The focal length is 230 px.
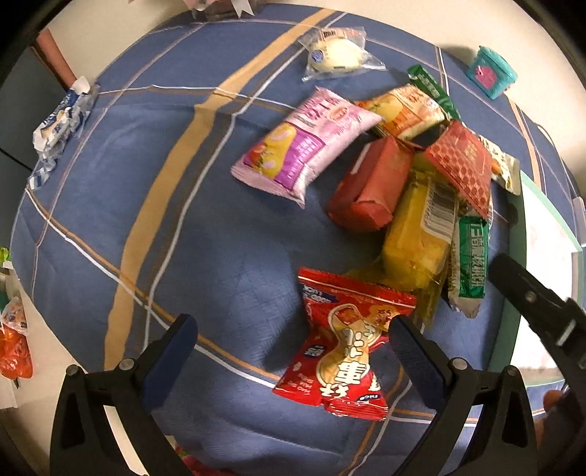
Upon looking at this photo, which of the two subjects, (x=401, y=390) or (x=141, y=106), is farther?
(x=141, y=106)

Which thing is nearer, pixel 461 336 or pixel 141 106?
pixel 461 336

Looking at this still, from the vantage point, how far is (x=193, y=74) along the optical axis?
0.627ft

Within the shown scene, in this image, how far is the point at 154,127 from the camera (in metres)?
0.173

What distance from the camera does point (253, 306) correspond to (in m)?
0.143

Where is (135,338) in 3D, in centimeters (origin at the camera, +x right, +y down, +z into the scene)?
(-12.3, 6.8, 13.6)

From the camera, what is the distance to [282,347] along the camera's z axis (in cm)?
13.7

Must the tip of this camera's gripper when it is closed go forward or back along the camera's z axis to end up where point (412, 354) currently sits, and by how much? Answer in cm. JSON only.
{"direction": "back", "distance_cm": 5.5}

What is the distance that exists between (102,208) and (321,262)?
208mm

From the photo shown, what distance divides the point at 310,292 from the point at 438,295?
0.268 ft

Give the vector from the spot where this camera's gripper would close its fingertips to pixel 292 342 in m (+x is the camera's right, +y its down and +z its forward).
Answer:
(0.001, 0.024, 0.008)

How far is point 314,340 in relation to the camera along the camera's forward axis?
129 mm

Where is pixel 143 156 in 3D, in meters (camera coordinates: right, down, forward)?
(-0.142, -0.091, 0.167)

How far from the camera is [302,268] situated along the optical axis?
0.451 feet

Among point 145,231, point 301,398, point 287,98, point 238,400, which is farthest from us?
point 287,98

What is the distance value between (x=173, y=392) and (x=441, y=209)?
22.6 centimetres

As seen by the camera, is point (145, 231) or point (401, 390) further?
point (145, 231)

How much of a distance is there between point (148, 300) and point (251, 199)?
10.9 cm

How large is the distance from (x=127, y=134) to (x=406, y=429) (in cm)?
39.2

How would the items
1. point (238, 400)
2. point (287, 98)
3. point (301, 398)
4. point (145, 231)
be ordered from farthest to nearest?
point (287, 98) → point (145, 231) → point (238, 400) → point (301, 398)

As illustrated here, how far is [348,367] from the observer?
9.7cm

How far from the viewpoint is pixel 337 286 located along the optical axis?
4.97 inches

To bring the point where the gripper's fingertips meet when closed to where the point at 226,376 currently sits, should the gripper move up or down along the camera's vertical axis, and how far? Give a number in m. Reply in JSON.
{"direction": "down", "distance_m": 0.051}

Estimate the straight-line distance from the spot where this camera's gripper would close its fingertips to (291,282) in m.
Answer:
0.021

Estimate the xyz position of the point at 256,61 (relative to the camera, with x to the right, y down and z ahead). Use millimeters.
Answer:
(-41, -225, 193)

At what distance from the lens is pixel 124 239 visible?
15.1 cm

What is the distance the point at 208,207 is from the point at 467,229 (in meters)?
0.181
